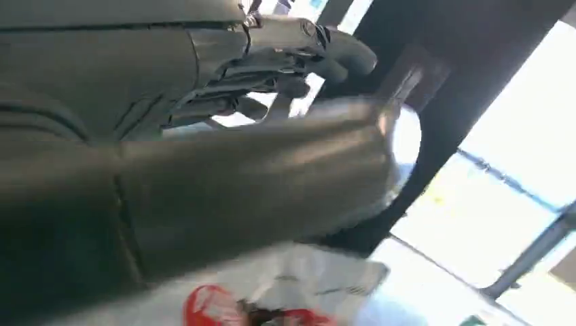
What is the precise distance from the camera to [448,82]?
26.4cm

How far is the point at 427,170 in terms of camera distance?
28.3cm

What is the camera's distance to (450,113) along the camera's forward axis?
269 mm

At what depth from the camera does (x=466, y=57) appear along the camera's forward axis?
257mm

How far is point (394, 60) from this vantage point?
0.273 m

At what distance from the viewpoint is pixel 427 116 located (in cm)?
27.4

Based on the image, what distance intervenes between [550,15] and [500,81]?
5.8 cm

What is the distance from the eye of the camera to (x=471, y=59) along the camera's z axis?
0.840 ft

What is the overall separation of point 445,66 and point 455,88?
22 millimetres

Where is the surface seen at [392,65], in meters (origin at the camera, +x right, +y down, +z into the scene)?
(0.094, -0.093, 0.274)

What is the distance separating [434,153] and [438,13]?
126 millimetres

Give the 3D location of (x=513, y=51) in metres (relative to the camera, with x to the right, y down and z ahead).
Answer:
(0.189, -0.096, 0.247)

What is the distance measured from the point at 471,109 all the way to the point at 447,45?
0.062 meters

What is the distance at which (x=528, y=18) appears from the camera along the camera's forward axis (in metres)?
0.240
